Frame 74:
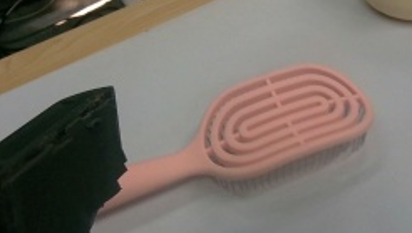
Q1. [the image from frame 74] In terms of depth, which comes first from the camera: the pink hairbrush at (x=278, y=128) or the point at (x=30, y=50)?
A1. The pink hairbrush at (x=278, y=128)

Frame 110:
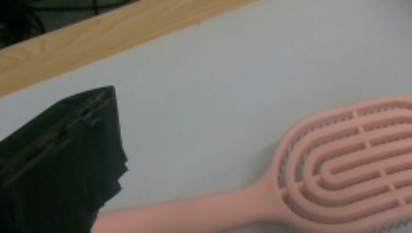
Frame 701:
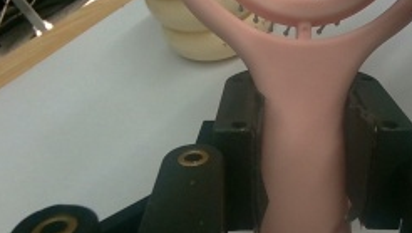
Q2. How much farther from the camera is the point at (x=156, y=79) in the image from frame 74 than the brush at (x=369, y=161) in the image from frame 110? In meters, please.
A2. 0.137 m

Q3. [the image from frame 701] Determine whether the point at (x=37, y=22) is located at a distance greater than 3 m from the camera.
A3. No

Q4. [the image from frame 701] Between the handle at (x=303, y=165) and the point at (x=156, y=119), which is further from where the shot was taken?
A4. The point at (x=156, y=119)

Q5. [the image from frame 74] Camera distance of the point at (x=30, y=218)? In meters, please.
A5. Around 0.067 m

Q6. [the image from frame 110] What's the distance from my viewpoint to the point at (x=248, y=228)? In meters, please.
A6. Around 0.214 m

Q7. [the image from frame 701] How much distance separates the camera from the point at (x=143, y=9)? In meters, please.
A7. Around 0.396 m

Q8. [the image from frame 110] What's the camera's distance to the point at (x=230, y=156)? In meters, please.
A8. Around 0.243 m

